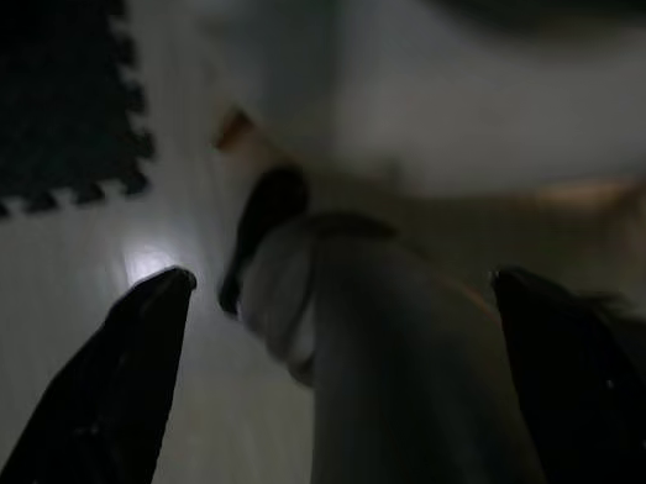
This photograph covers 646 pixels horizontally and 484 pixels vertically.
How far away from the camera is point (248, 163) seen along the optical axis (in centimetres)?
63.1

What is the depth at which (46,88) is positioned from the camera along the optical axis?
56.9 cm

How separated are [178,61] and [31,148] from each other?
201mm

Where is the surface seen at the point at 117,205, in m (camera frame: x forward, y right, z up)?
(0.609, -0.251, 0.045)

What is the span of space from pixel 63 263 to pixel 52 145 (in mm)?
144

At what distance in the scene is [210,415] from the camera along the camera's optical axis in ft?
2.210

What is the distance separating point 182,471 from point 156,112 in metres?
0.449

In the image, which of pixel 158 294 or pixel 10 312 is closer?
pixel 158 294

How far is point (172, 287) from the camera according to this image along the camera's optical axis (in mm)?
100

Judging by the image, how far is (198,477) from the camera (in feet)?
2.096

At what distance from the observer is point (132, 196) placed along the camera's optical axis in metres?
0.610

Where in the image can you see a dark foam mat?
[8,73]

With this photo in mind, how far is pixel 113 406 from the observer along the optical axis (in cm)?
7.2

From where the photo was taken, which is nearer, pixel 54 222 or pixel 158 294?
pixel 158 294

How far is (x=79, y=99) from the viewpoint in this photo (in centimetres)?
57.8

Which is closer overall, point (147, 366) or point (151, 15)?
point (147, 366)

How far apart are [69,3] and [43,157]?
0.180 meters

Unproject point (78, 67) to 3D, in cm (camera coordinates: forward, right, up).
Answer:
(57.2, -28.5, 20.4)
